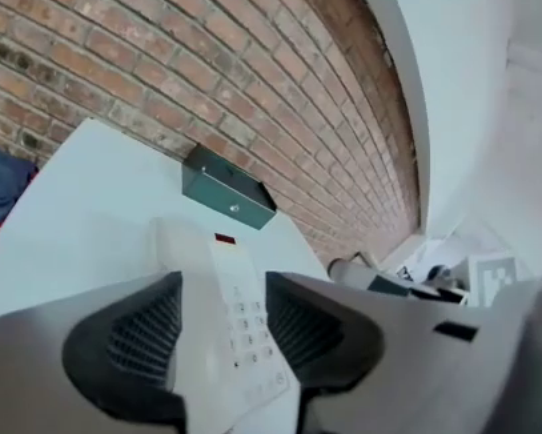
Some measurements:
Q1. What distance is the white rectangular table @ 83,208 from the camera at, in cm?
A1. 19.5 centimetres

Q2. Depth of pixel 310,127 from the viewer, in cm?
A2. 61.0 centimetres

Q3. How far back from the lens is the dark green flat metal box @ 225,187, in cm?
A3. 42.1 centimetres

